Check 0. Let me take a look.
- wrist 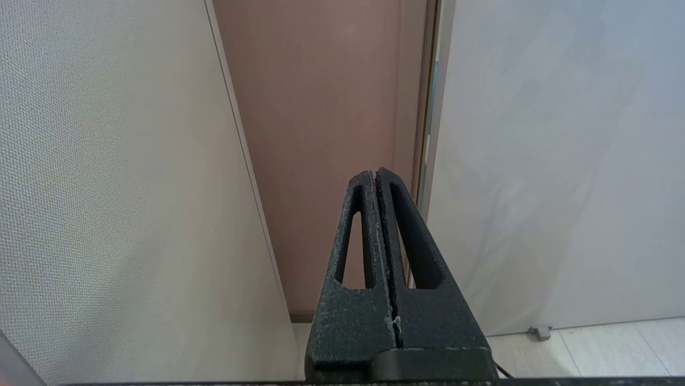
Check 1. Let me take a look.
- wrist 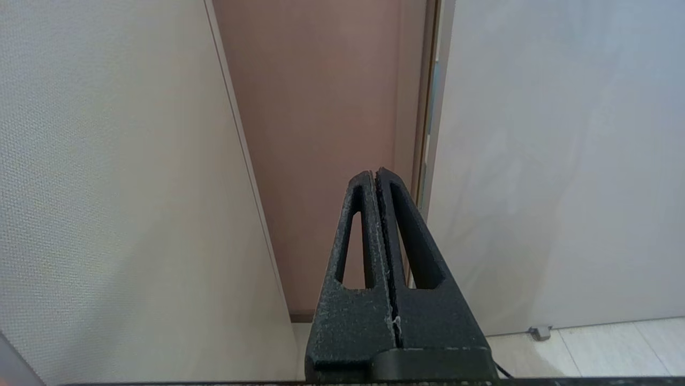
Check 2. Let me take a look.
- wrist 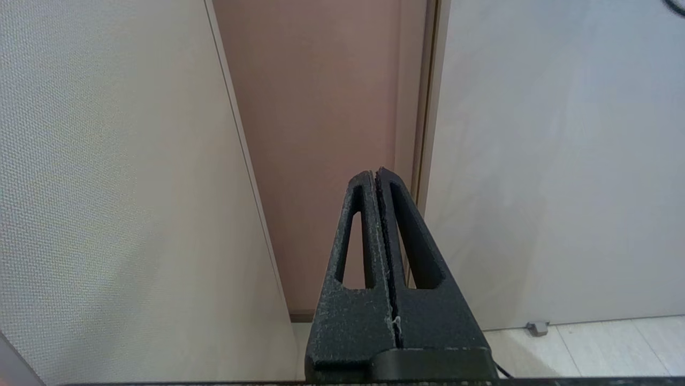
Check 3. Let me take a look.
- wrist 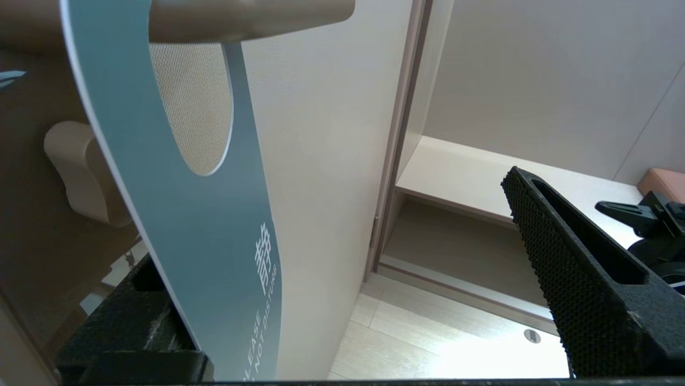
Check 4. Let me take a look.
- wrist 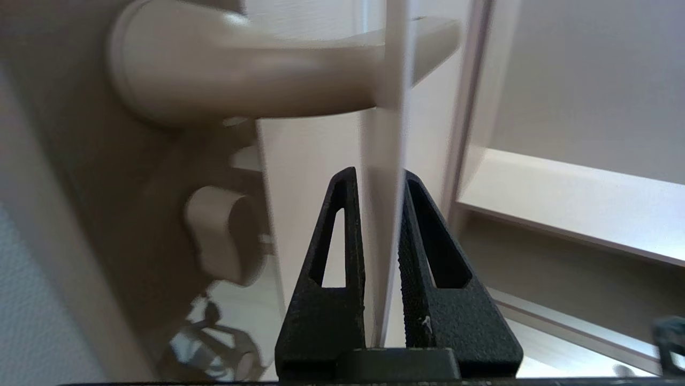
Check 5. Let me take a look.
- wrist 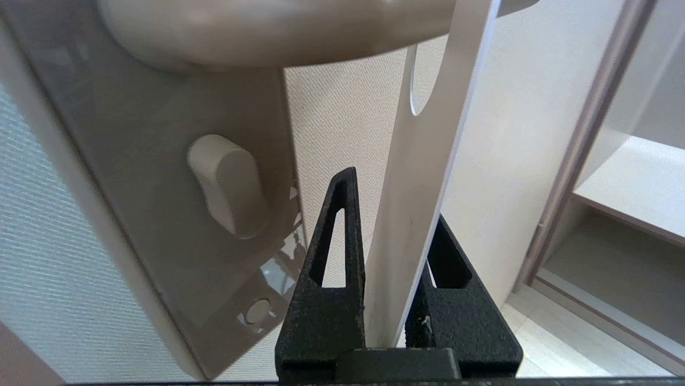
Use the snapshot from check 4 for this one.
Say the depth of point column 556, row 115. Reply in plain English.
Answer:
About 43.9 inches.
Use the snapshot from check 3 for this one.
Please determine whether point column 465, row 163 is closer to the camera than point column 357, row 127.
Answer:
No
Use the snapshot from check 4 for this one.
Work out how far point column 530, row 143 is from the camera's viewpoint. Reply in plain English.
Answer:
Roughly 47.0 inches.
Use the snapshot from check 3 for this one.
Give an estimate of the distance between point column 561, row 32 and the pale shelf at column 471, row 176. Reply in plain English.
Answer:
It's about 19.7 inches.
